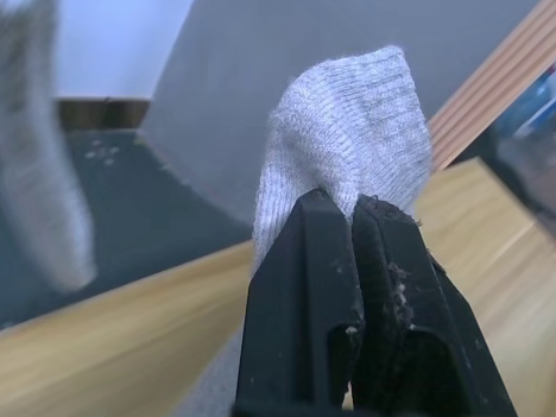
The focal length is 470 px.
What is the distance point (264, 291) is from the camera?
68 mm

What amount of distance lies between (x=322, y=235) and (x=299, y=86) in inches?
1.76

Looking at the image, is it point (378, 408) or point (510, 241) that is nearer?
point (378, 408)

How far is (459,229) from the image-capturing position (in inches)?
15.18

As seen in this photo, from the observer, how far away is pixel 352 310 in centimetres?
6.3

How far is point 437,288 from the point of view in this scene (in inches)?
2.71

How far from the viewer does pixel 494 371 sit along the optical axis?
62mm

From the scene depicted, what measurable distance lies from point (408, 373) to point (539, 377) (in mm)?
319

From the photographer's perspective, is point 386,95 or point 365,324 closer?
point 365,324

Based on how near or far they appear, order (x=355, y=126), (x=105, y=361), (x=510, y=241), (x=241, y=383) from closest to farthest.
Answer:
1. (x=241, y=383)
2. (x=355, y=126)
3. (x=105, y=361)
4. (x=510, y=241)

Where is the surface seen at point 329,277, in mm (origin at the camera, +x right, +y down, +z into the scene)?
(7, 10, 67)

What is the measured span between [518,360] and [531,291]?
0.263 feet

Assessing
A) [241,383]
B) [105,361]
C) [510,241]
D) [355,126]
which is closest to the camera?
[241,383]

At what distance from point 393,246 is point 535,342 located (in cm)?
33.0

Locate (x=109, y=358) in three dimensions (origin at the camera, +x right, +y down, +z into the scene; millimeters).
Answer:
(-75, 67, 218)

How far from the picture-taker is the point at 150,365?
222mm

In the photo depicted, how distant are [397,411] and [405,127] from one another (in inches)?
2.96

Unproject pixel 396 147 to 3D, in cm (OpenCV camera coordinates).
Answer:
(3.0, -1.5, 11.7)

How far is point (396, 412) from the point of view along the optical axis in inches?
2.55

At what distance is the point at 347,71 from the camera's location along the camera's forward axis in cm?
11.2

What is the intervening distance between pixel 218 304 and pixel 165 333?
3.3 cm

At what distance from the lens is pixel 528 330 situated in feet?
1.13

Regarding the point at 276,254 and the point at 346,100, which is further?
the point at 346,100
